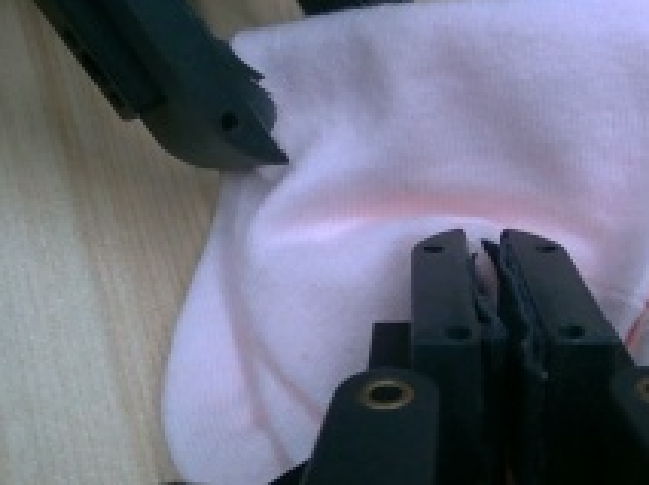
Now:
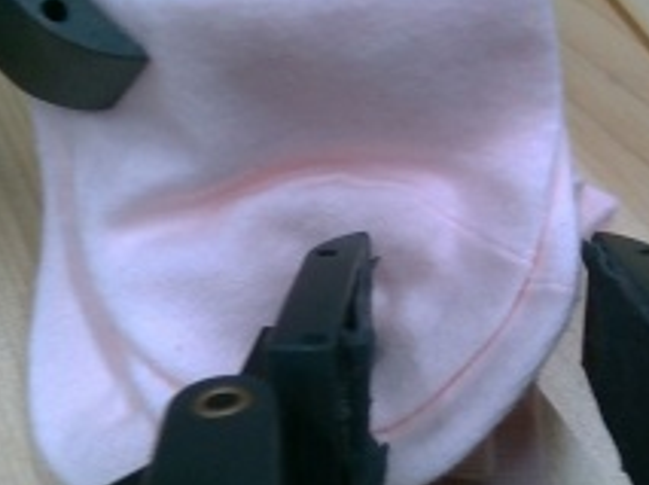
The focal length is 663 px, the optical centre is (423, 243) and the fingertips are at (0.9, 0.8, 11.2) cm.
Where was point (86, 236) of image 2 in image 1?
[242, 237]
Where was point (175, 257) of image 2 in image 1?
[318, 265]
